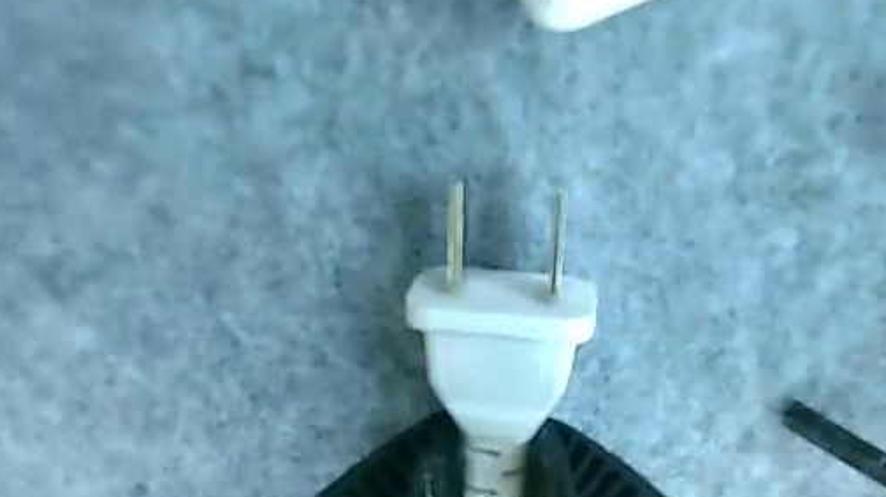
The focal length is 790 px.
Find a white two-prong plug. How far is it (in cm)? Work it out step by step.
Pixel: (503, 332)
Edge pixels: (409, 318), (567, 380)
Apparent size = √((567 - 409)² + (380 - 318)²) = 170 px
True size ≈ 2.1 cm
Distance from the camera = focal length · true size / apparent size = 790 · 2.1 / 170 = 9.8 cm
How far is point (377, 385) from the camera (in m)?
0.11
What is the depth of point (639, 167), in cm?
10.3
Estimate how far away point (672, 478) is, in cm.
12.0
